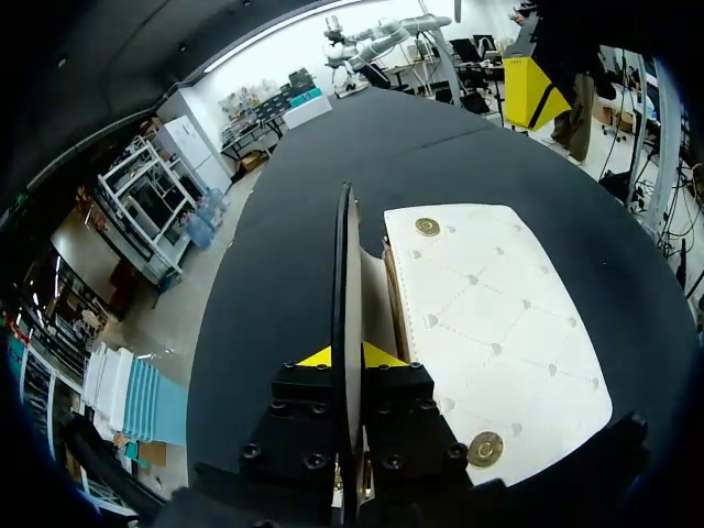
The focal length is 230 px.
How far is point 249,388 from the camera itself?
0.227 metres

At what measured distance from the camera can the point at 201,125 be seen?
3593 mm

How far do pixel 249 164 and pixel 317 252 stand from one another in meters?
4.807

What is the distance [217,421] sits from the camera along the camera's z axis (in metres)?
0.206

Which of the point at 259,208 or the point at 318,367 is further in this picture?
the point at 259,208

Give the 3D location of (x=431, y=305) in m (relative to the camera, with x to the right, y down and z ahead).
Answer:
(0.050, 0.027, 0.138)

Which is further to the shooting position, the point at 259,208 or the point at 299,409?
the point at 259,208

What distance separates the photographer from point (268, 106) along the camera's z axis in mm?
3987

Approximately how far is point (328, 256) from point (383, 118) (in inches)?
24.52

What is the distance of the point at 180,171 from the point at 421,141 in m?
4.329

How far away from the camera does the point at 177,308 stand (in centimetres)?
204.4

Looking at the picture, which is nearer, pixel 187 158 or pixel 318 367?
pixel 318 367

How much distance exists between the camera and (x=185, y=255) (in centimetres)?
297.4

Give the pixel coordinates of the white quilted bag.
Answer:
(494, 320)

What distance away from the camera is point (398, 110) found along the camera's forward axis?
0.696m

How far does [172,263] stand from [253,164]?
274.7 centimetres

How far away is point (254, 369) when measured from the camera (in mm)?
243

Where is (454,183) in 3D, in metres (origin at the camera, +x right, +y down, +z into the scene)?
(0.157, -0.120, 0.316)
